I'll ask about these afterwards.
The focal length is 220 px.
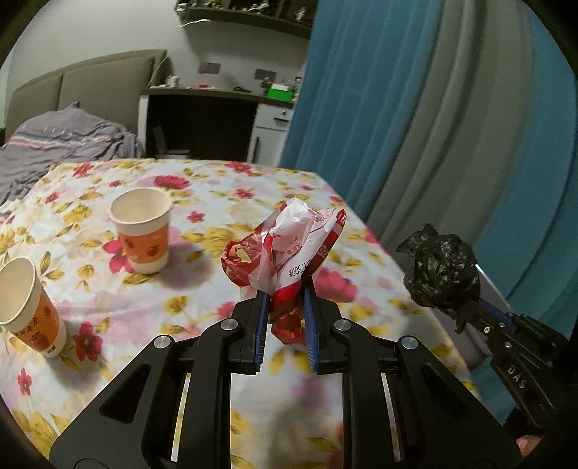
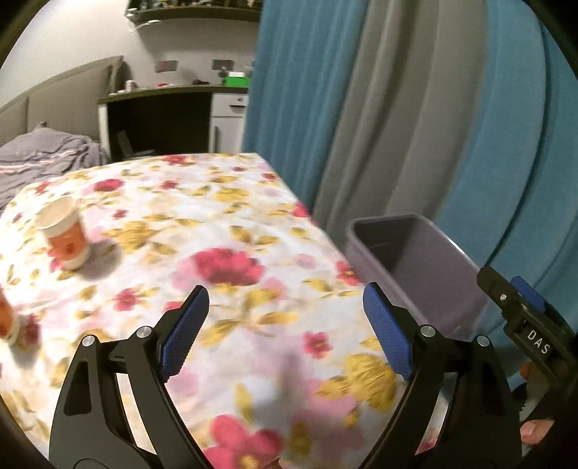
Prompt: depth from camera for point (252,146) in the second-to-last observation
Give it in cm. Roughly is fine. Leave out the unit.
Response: 127

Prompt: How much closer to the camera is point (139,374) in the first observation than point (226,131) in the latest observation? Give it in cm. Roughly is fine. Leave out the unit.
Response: 116

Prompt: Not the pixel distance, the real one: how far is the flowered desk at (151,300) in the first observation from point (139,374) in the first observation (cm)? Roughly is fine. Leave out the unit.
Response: 17

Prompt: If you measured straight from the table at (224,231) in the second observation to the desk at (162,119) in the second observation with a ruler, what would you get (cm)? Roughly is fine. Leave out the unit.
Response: 136

